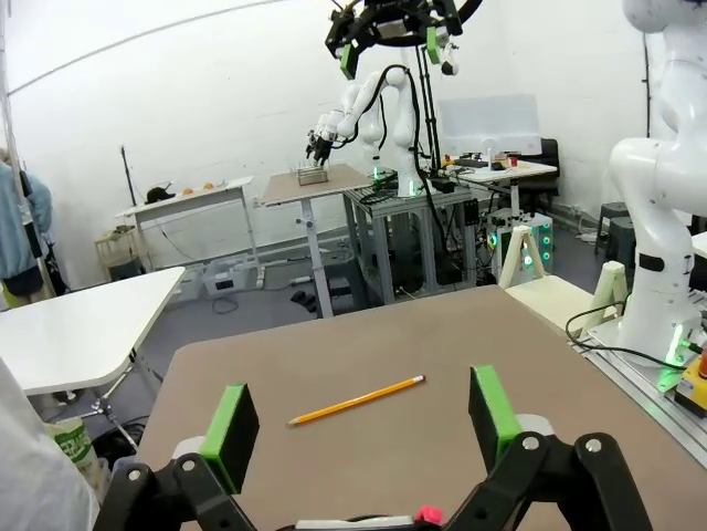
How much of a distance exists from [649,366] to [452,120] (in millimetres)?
2126

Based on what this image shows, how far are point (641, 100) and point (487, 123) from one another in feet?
4.351

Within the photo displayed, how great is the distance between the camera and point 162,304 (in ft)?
2.888

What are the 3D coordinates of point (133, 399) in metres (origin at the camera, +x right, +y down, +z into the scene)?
(-1.309, 0.744, 2.031)

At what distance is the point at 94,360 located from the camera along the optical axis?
64.6 cm

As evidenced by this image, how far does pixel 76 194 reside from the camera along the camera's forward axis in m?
3.494

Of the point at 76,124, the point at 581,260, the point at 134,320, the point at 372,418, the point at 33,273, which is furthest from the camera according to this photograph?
the point at 76,124

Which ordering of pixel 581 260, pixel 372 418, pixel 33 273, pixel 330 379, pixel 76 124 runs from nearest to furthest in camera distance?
pixel 372 418
pixel 330 379
pixel 33 273
pixel 581 260
pixel 76 124

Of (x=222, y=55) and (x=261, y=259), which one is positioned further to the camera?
(x=261, y=259)

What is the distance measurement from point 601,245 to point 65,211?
522.4 centimetres

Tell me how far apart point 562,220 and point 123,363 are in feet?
12.853

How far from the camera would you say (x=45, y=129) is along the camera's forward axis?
3170 mm

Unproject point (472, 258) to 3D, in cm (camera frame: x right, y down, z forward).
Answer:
(73.7, -9.5, 245.9)

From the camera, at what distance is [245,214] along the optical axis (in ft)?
12.115

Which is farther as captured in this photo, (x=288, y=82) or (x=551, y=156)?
(x=288, y=82)

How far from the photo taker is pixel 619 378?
0.602 metres

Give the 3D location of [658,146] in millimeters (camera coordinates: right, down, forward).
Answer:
(494, -206, 496)

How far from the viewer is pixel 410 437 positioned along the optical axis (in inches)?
16.29

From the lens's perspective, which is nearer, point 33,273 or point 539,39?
point 33,273

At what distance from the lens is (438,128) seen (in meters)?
2.627

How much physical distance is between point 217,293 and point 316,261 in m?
1.567

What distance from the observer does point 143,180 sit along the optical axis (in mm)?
3619

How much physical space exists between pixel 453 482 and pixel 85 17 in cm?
481.5
